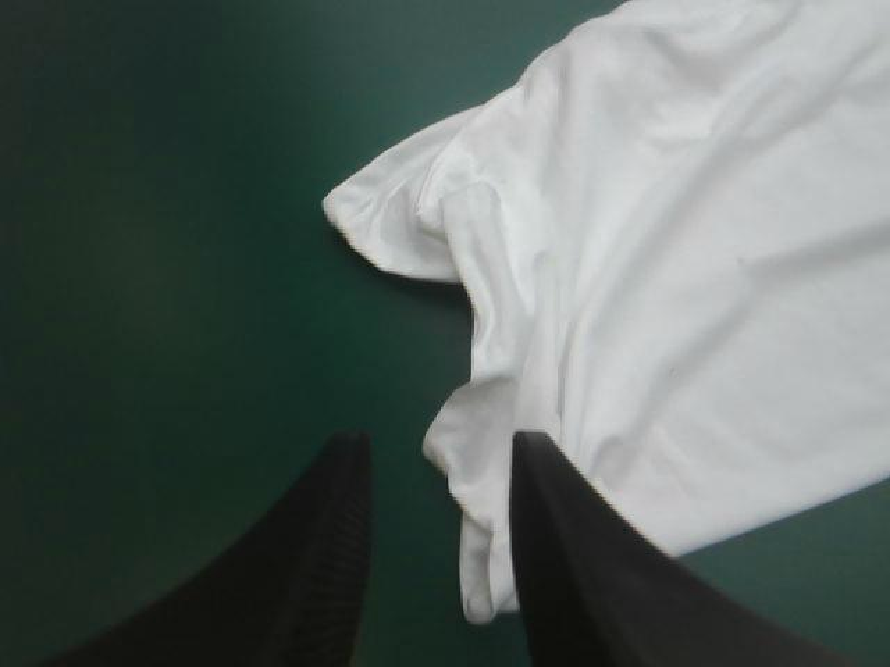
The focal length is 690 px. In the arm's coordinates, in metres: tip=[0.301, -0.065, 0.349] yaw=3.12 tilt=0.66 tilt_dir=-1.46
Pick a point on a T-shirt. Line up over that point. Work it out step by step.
T-shirt: at (657, 218)
Going straight down, the gripper lands at: (496, 496)
Error right in the image ≈ 0.102 m
Error up in the image ≈ 0.155 m
Image right, in the arm's axes = (cos(yaw), sin(yaw)) = (cos(3.12), sin(3.12)) = (-1.000, 0.022)
Image up, in the arm's axes = (-sin(yaw), cos(yaw)) = (-0.022, -1.000)
Move = error right × image right + error up × image up = 0.102 × (-1.000, 0.022) + 0.155 × (-0.022, -1.000) = (-0.105, -0.153) m
New position = tip + move = (0.301, -0.065) + (-0.105, -0.153) = (0.196, -0.218) m
Distance to move = √((-0.105)² + (-0.153)²) = 0.186 m
Lined up already (within 0.02 m)? 0.186 ≥ 0.02, so no
